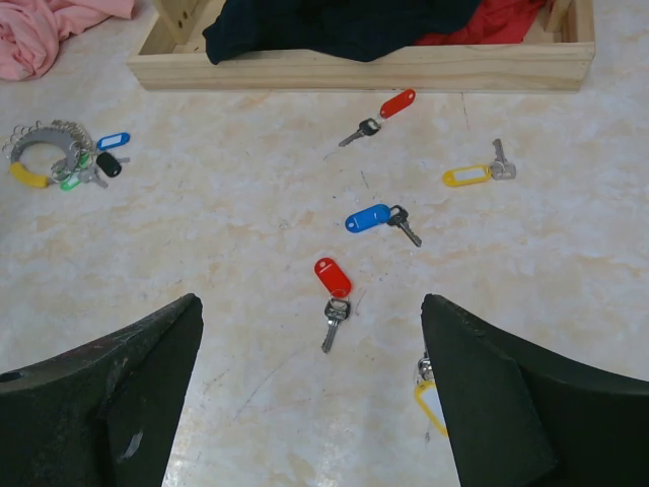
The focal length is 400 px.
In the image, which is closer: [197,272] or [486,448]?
[486,448]

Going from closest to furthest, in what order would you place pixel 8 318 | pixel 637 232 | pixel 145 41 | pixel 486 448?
pixel 486 448
pixel 637 232
pixel 8 318
pixel 145 41

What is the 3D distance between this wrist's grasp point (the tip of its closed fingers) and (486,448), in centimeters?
7.5

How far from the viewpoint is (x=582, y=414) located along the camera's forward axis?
0.060m

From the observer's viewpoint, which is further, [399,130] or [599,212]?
[399,130]

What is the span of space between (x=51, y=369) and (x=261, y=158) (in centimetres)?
42.5

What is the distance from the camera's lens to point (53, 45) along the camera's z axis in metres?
0.657

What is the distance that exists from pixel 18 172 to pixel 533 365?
0.680 m

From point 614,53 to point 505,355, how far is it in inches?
20.49

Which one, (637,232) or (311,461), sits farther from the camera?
(637,232)

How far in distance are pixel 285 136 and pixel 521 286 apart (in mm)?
313

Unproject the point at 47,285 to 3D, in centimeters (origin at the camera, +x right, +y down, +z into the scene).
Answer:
(-32.5, 4.5, 46.1)

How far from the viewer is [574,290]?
0.343 meters

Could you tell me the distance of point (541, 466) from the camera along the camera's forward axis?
0.072 meters

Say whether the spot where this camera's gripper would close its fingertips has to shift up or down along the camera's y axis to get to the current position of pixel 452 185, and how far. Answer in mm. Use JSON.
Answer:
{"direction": "up", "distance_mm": 84}

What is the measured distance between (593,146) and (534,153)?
56mm

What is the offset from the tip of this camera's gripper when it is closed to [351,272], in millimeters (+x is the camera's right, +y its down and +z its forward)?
(30, 5, 243)

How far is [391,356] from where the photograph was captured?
0.350m

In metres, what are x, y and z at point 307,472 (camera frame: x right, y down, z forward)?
(-0.014, 0.184, 0.323)

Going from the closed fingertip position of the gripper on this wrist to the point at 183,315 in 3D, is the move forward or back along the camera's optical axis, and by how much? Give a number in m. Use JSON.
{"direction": "back", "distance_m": 0.024}

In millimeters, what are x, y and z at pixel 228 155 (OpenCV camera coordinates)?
(-119, -113, 493)

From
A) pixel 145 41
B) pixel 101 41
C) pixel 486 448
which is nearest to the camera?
pixel 486 448

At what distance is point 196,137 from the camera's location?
0.519 metres

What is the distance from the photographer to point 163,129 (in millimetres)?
538

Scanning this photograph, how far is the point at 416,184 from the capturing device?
0.422 meters

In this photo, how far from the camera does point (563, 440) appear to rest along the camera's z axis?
0.065 meters

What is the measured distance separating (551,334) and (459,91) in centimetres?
28.8
